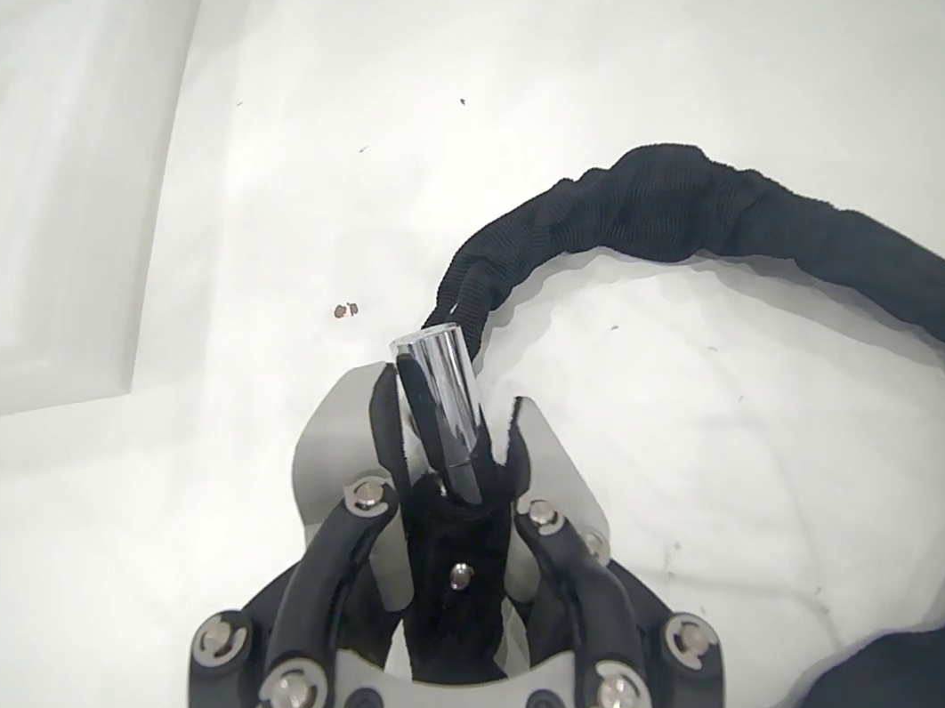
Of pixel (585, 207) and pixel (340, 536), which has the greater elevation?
pixel (340, 536)
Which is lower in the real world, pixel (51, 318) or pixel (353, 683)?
pixel (51, 318)
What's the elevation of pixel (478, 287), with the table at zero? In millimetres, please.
19
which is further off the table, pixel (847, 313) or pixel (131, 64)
pixel (131, 64)
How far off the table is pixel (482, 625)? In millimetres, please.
18
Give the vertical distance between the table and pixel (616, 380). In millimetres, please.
0
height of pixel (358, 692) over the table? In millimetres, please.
68
